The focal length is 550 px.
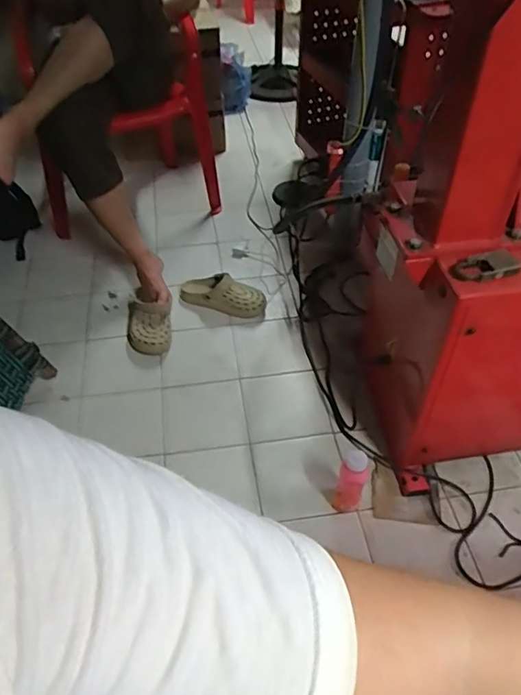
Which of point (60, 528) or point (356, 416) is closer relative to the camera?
point (60, 528)

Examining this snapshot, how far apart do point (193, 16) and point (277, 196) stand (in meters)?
0.671

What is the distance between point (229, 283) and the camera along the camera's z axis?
1.606 meters

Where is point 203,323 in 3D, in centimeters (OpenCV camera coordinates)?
(-16.7, -6.9, 160.0)

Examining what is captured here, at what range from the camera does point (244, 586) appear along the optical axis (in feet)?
0.742

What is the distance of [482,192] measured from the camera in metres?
0.870

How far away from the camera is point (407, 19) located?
1416 millimetres

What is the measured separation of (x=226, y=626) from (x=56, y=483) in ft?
0.287

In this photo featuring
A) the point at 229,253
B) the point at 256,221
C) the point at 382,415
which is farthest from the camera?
the point at 256,221

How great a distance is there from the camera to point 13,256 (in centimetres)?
186.7

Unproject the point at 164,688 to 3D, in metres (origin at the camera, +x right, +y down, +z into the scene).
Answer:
(-0.036, 0.128, 0.206)

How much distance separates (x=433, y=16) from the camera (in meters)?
1.421

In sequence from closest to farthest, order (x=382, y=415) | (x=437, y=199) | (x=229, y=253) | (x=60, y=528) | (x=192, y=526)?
(x=60, y=528) < (x=192, y=526) < (x=437, y=199) < (x=382, y=415) < (x=229, y=253)

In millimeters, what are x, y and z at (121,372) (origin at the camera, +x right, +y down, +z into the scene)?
(-379, 68, 1494)

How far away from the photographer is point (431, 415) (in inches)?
44.91

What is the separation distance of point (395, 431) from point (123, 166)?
1608 millimetres

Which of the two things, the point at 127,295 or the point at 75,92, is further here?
the point at 127,295

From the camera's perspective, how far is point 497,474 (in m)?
1.239

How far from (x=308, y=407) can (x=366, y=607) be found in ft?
3.674

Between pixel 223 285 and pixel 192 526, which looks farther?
pixel 223 285

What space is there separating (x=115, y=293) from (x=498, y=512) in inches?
47.35

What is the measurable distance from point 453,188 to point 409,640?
772mm

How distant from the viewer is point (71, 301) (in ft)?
5.526
